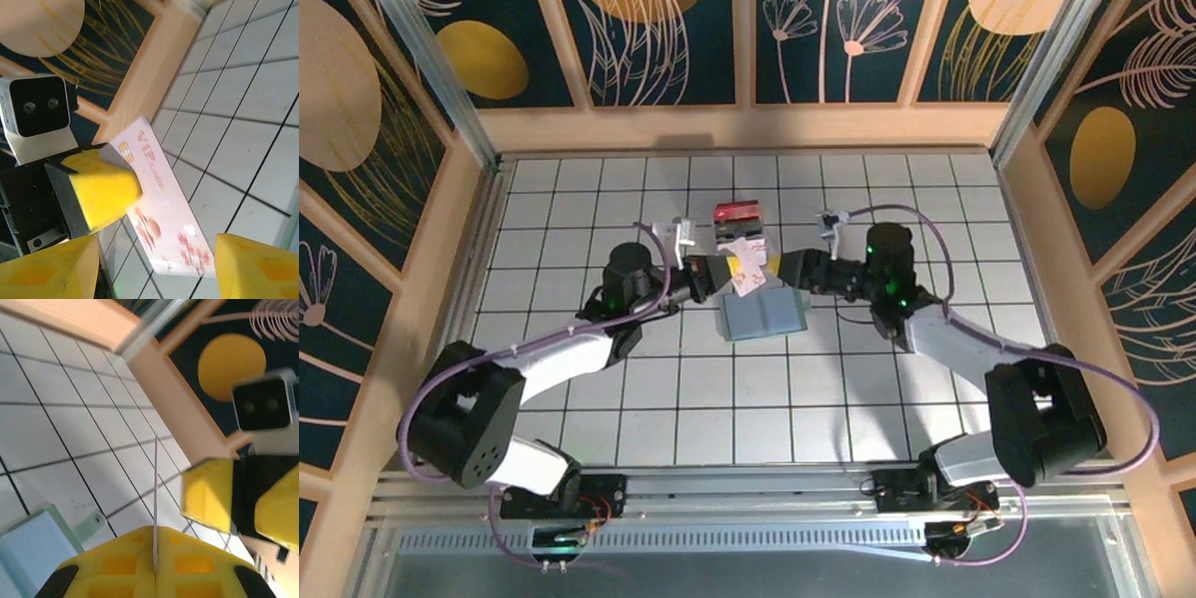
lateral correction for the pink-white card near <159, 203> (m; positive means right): 0.003
